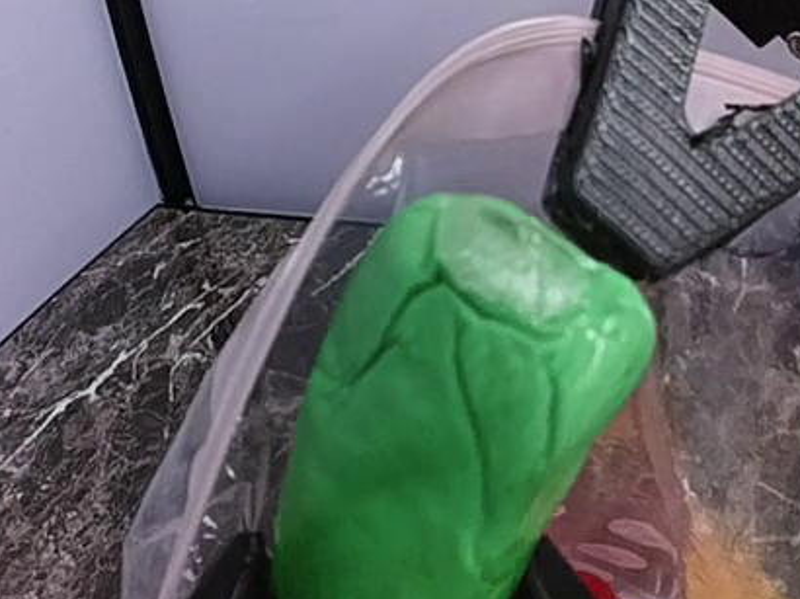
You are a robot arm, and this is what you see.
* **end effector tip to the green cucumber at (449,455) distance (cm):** 4.7
